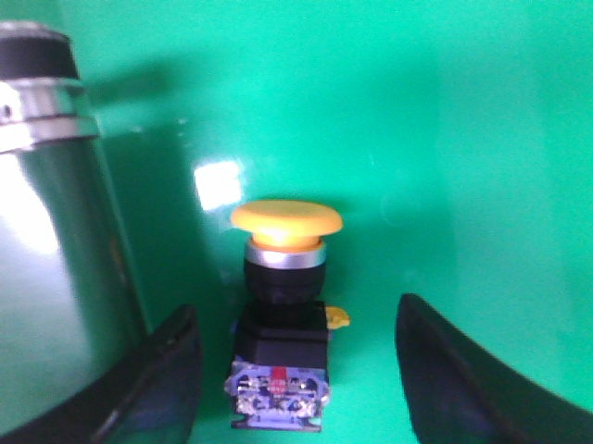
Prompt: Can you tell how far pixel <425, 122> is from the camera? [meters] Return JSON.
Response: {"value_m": 0.177}

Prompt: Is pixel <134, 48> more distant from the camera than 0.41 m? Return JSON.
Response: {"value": false}

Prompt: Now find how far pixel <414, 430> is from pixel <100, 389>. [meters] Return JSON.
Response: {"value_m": 0.069}

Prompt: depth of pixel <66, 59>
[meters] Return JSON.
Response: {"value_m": 0.117}

